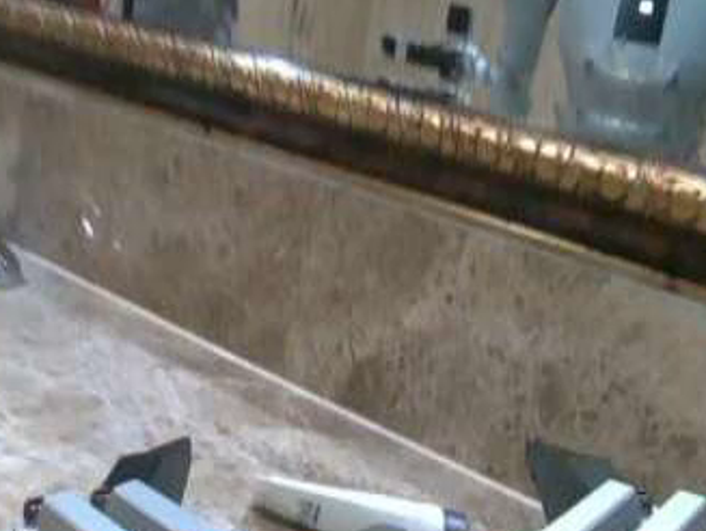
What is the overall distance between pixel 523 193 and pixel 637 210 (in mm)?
69

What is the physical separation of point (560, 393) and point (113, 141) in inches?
15.52

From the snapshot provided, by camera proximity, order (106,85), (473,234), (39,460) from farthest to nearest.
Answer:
(106,85) > (473,234) > (39,460)

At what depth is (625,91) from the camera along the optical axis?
1.147m

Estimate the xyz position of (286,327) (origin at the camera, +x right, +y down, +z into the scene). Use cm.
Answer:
(-5.1, 3.4, 53.0)

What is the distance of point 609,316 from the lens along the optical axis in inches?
17.36

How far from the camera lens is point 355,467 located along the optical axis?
1.470 ft

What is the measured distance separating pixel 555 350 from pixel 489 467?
7.4cm

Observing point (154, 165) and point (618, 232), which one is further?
point (154, 165)

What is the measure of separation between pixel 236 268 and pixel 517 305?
21.6 cm

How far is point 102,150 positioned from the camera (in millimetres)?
600

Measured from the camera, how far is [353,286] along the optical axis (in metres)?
0.509

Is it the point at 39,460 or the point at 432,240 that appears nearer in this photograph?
the point at 39,460

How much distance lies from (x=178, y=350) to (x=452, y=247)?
0.217 metres

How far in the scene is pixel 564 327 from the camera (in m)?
0.452

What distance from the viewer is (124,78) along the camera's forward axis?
588mm

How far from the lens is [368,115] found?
49.3cm

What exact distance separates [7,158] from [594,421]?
21.18 inches

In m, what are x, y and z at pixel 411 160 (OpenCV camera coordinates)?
(0.040, -0.055, 0.488)

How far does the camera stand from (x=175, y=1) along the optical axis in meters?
1.525

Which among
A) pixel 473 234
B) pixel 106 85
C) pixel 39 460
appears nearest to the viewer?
pixel 39 460

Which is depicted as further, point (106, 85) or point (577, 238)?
point (106, 85)

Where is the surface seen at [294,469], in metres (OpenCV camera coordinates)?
(-0.036, 0.092, 0.427)
